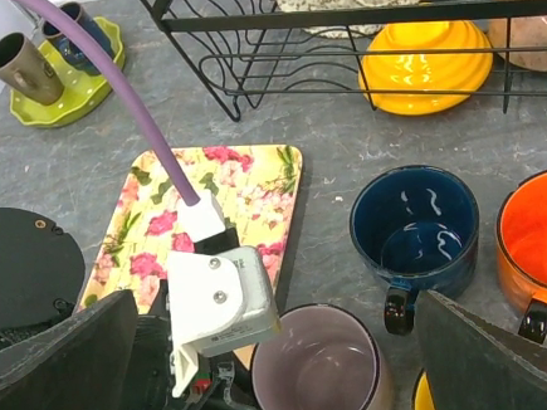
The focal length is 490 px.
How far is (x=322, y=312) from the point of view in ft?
1.149

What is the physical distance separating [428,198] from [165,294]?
0.699 ft

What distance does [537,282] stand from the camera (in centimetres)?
29.5

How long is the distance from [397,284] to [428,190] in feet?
0.274

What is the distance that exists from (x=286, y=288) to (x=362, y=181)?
0.126m

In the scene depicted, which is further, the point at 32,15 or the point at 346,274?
the point at 32,15

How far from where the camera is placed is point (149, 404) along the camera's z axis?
10.17 inches

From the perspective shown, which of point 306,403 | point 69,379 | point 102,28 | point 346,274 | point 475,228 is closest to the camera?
point 69,379

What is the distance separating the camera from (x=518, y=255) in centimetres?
37.7

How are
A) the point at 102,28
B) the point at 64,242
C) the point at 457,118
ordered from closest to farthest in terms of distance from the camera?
the point at 64,242 → the point at 457,118 → the point at 102,28

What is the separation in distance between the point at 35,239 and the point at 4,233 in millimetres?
12

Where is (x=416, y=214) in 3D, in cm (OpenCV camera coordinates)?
(11.7, 0.8, 40.0)

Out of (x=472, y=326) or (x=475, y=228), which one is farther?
(x=475, y=228)

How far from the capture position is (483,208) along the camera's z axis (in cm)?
41.7

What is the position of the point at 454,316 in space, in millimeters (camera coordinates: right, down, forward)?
(44, 27, 116)

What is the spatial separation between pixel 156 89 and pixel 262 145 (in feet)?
0.656

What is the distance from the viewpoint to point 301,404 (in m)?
0.370

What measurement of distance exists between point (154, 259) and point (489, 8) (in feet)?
1.232

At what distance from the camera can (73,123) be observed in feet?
2.250

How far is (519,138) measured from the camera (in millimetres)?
436

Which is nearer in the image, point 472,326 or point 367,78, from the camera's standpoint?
point 472,326

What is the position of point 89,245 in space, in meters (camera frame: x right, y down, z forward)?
(-0.210, 0.047, 0.562)

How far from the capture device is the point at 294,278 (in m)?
0.449
